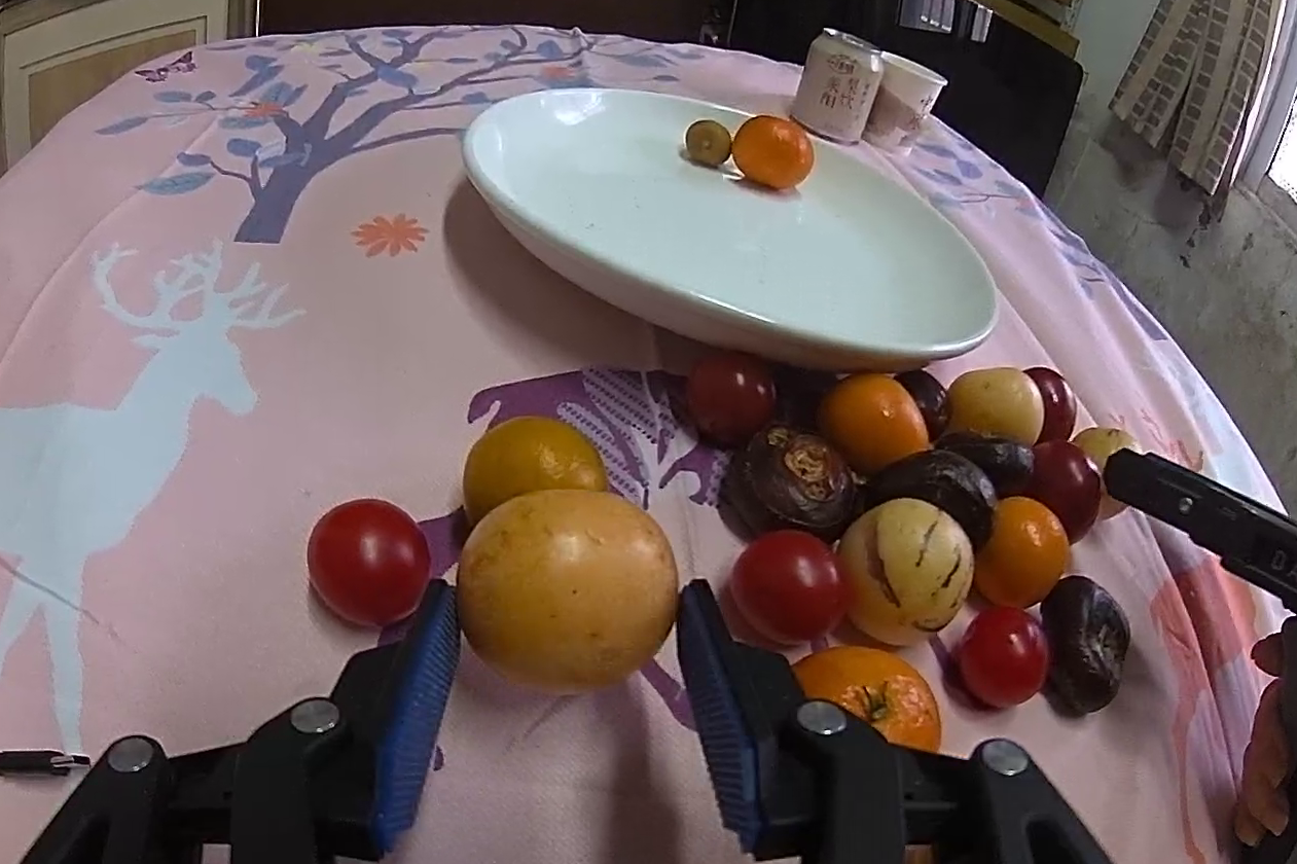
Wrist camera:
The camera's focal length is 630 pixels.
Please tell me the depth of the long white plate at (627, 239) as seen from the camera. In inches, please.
10.2 in
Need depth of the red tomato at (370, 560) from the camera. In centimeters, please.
13.6 cm
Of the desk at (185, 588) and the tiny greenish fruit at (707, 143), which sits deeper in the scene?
the tiny greenish fruit
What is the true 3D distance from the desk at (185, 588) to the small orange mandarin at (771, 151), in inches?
13.3 in
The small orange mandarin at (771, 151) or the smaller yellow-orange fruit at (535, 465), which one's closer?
the smaller yellow-orange fruit
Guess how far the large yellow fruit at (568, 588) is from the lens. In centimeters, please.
10.8 cm
